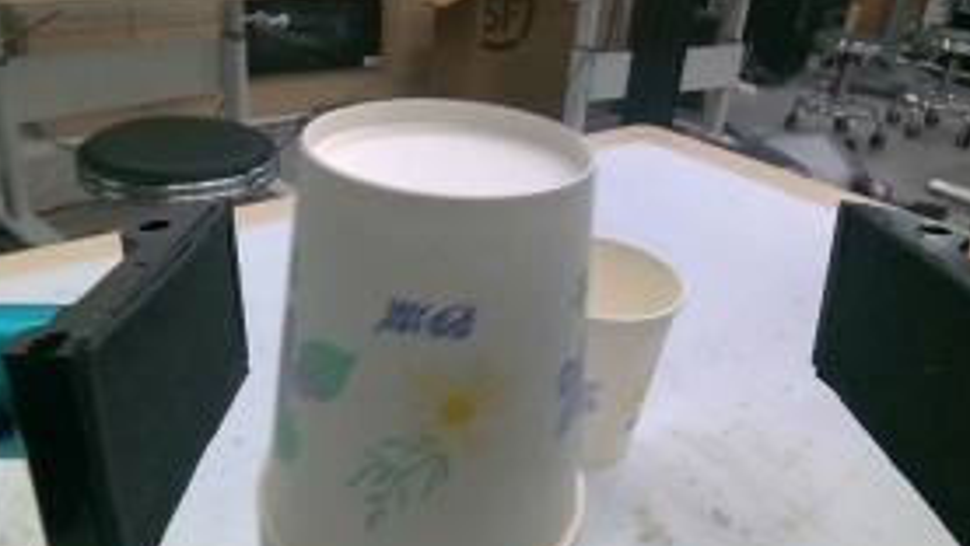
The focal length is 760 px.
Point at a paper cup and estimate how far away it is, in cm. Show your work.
Position in the image: (421, 470)
Edge pixels: (285, 343), (579, 360)
Size in pixels = √((579 − 285)² + (360 − 343)²) = 294 px
Real size ≈ 5.3 cm
Depth = focal length × real size / size in pixels = 760 × 5.3 / 294 = 13.7 cm
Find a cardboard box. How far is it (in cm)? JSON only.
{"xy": [506, 15], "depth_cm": 257.7}
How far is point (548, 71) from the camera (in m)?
2.74
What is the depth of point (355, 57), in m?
2.83
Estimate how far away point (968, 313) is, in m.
0.08
